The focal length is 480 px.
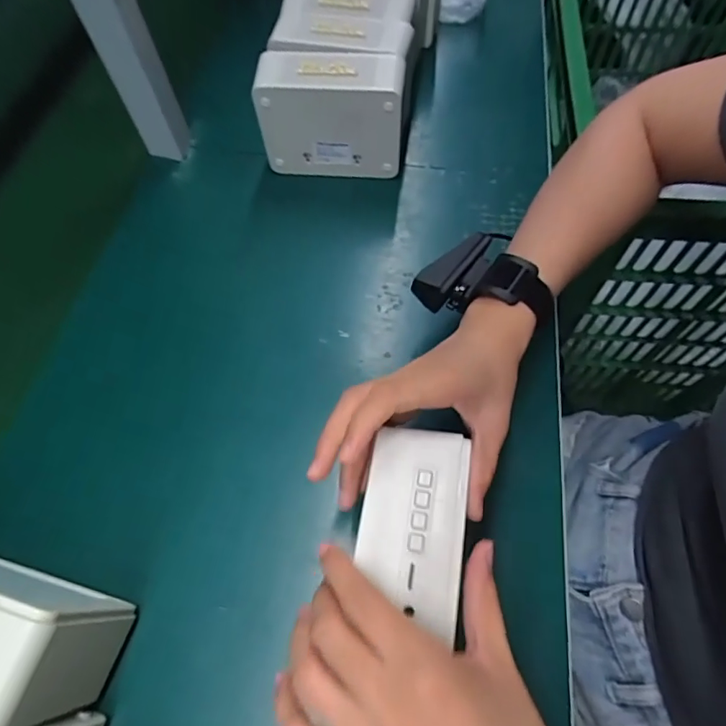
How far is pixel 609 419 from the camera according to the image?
0.521 metres

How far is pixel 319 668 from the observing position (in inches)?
8.44

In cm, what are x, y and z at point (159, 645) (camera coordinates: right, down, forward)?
(-13.6, 18.8, 32.1)

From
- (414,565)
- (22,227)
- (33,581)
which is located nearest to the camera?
(414,565)

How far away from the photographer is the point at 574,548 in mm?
400

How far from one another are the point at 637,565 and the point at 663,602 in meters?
0.042

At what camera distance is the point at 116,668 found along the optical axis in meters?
0.313

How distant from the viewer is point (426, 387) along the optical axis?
26.6 cm

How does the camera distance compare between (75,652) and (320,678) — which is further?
(75,652)

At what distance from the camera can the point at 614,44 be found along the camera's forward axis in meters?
0.682

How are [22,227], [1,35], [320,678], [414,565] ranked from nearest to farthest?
[320,678] → [414,565] → [1,35] → [22,227]

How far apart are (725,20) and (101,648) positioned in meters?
0.961

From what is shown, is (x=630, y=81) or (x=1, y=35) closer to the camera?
(x=1, y=35)

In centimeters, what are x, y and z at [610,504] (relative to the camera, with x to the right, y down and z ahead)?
(20.6, 11.7, 40.0)

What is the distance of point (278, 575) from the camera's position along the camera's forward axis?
1.110 feet

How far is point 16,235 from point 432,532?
658mm

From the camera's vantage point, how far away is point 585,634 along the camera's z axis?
0.370 m

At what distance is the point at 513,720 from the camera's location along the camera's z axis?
199 mm

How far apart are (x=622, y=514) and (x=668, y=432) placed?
10.7 cm

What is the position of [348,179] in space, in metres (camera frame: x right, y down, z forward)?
(-0.016, -0.200, 0.516)

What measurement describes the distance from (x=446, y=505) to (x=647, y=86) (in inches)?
12.90

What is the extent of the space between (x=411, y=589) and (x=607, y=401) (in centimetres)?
60.8

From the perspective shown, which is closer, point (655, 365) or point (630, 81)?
point (655, 365)
